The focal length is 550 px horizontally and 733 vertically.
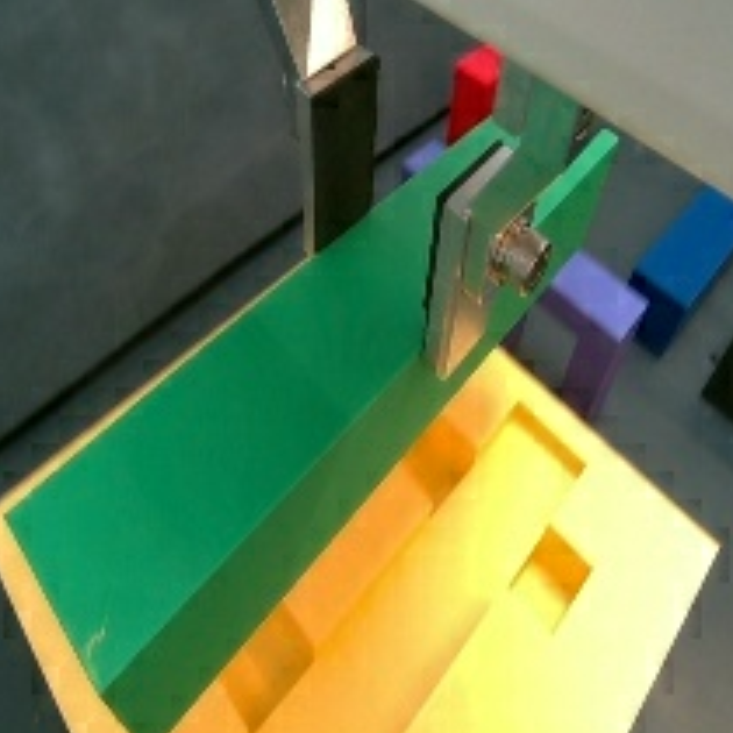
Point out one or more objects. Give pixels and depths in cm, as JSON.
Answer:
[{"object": "yellow-orange board", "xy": [511, 692], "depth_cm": 20.4}, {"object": "bar", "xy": [270, 448], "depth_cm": 11.8}]

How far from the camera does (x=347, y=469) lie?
13.1cm

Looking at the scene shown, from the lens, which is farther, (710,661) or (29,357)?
(29,357)

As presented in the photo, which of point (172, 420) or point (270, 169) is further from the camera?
point (270, 169)

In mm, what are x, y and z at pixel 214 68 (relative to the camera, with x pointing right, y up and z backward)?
(-105, 155, -379)

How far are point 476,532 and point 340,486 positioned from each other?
0.437ft

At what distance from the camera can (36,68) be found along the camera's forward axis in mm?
318

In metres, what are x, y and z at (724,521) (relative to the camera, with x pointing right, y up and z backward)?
(0.201, -0.066, -0.306)

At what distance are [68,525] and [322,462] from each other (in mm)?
52

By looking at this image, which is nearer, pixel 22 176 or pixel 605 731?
pixel 605 731

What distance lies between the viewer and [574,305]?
0.293m

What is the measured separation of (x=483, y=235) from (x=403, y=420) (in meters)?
0.052

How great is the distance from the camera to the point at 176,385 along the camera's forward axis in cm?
12.5

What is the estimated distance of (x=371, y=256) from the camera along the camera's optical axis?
153 millimetres

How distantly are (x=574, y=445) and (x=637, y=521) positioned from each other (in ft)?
0.122

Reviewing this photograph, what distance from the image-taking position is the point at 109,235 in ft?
1.121

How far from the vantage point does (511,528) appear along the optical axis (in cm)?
24.9

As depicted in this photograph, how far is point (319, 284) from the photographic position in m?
0.146
